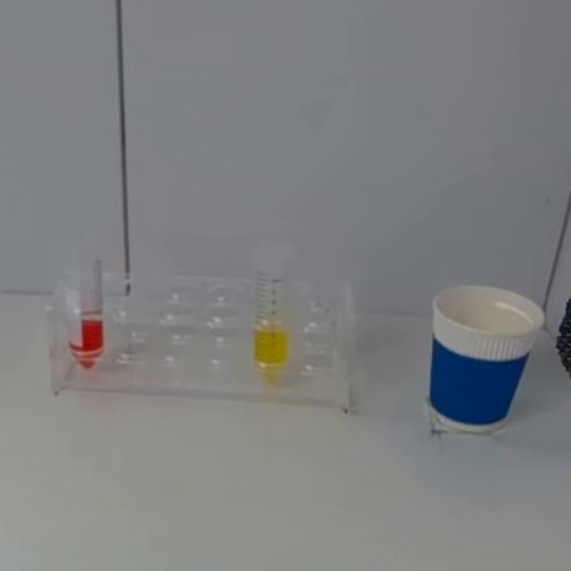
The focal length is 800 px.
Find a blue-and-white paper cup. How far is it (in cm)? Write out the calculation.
Position in the image: (489, 320)
Endpoints: (482, 433), (489, 286)
Size in the image = sqrt((489 - 482)**2 + (433 - 286)**2) = 147 px
Real size ~ 10.9 cm
Distance = focal length * real size / size in the image = 800 * 10.9 / 147 = 59.3 cm
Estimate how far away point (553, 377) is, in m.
0.667
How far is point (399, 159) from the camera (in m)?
0.696
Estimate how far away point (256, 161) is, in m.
0.711
